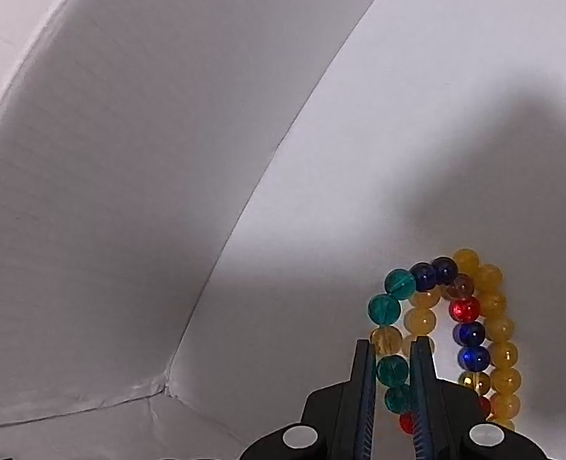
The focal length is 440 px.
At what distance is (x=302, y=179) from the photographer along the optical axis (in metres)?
0.180

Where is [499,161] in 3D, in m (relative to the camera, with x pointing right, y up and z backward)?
(0.086, 0.029, -0.158)

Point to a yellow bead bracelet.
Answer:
(497, 332)

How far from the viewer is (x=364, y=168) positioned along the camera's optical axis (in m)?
0.174

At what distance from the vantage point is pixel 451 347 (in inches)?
5.77

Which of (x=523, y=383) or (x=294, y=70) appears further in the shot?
(x=294, y=70)

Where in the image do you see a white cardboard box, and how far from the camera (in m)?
(111, 156), 0.110 m

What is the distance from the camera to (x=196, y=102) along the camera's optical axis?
0.129 meters

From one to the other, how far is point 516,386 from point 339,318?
0.071 meters

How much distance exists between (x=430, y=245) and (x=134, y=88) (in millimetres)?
118

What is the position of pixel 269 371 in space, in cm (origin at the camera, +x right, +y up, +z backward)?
(-0.7, -5.6, -16.9)

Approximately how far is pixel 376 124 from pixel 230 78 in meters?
0.069

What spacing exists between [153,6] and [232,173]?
79 millimetres

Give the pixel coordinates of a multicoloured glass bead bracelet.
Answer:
(394,308)

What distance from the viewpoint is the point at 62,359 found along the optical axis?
0.391 ft

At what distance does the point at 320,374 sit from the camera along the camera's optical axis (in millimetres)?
162

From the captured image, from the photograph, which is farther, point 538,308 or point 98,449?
point 538,308

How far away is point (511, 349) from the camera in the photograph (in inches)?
5.14

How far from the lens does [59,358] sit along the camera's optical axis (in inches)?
4.63

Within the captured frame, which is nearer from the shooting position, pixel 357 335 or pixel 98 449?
pixel 98 449
